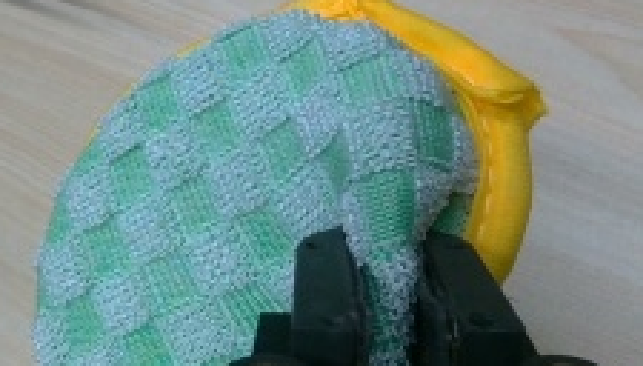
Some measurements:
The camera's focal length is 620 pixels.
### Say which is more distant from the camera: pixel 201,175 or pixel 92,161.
Farther: pixel 92,161

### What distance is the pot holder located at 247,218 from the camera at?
Somewhere near 11.9 cm.

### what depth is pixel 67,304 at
14.0 cm.

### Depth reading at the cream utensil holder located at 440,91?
This image doesn't seem to have a cream utensil holder in it.

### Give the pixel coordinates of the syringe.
I can't tell, because I don't see any syringe.

